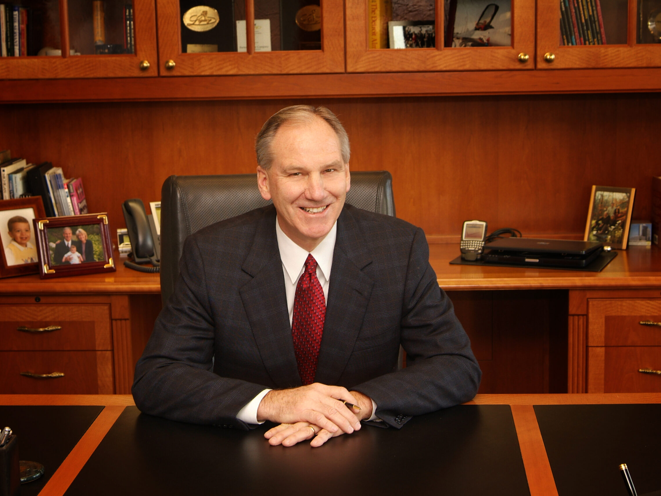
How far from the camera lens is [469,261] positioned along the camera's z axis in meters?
2.42

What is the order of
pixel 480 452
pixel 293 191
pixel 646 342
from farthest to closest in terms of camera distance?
1. pixel 646 342
2. pixel 293 191
3. pixel 480 452

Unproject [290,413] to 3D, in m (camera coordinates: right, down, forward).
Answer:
(-0.07, 0.27, 1.18)

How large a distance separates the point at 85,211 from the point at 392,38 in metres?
1.34

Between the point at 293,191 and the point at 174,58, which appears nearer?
the point at 293,191

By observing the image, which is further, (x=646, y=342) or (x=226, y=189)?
(x=646, y=342)

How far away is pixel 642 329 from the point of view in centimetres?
224

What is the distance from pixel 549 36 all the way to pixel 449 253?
0.81m

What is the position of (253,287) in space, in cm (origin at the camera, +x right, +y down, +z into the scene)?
(-16, 8, 151)

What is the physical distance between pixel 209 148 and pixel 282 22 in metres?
0.63

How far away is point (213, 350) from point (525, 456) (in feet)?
2.39

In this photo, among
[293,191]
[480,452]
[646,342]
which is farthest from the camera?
[646,342]

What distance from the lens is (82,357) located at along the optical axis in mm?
2291

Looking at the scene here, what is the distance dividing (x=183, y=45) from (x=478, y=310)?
1.49m

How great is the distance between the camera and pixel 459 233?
283 centimetres

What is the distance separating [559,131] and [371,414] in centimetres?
190

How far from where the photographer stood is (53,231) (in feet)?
7.66

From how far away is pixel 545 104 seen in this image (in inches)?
108

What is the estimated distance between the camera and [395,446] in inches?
43.1

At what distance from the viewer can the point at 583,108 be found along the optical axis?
274 centimetres

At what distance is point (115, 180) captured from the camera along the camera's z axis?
2.78m

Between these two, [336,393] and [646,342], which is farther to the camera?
[646,342]

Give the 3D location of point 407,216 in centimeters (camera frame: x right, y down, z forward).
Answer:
(30, -13, 282)
